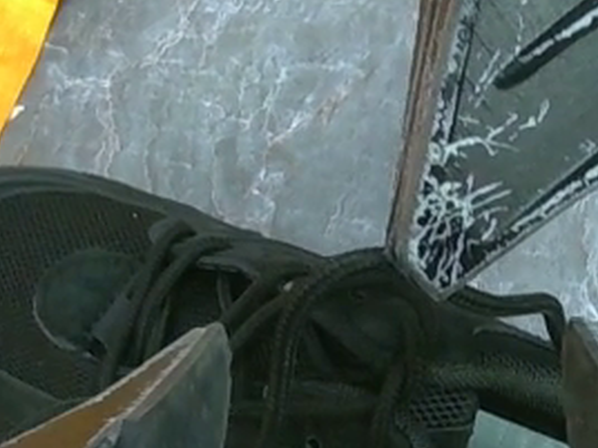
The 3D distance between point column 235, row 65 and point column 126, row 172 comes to 6 centimeters.
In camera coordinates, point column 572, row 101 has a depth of 13 centimeters.
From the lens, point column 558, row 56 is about 13 centimeters away.
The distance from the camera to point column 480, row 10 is 13 centimeters.
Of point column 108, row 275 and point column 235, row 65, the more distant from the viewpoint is point column 235, row 65.
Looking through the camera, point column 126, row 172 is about 34 centimeters away.
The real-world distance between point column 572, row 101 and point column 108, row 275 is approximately 14 centimeters.
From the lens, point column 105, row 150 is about 34 centimeters away.
